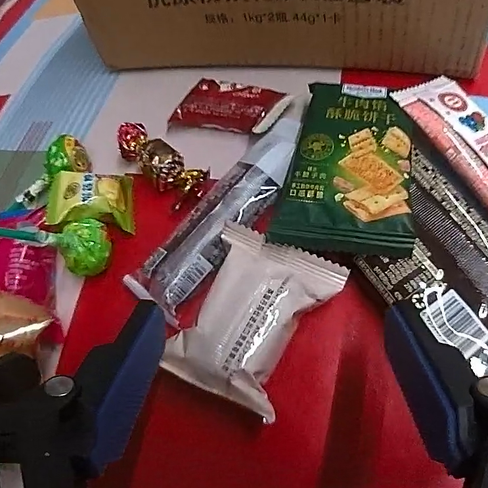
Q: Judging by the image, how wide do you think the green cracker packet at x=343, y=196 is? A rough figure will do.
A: Around 0.05 m across.
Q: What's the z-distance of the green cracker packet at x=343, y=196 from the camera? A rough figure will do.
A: Around 0.15 m.
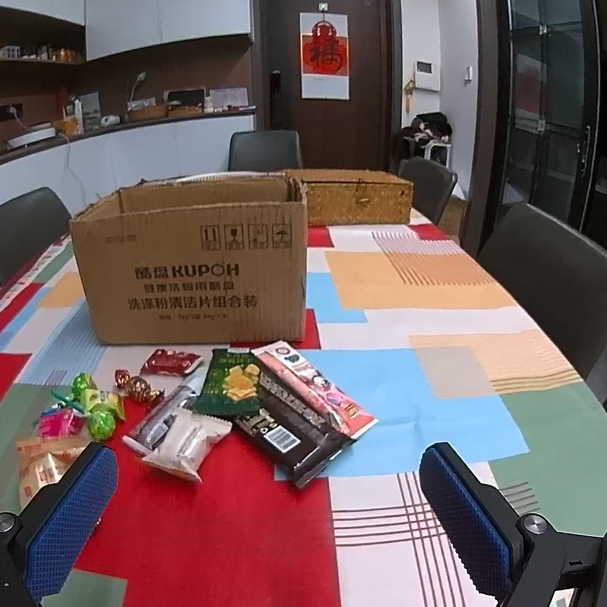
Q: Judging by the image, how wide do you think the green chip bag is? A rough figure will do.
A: Around 0.04 m across.
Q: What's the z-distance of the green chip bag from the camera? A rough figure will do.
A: Around 0.29 m.
